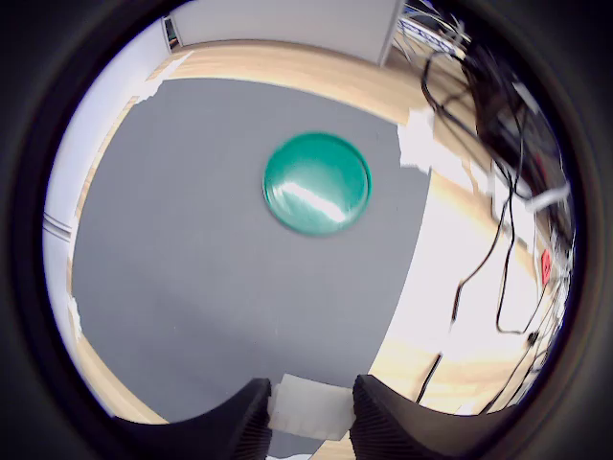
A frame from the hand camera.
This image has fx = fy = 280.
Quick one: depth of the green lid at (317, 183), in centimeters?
It's about 21.4 centimeters away.
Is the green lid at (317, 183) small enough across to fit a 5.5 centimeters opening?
No.
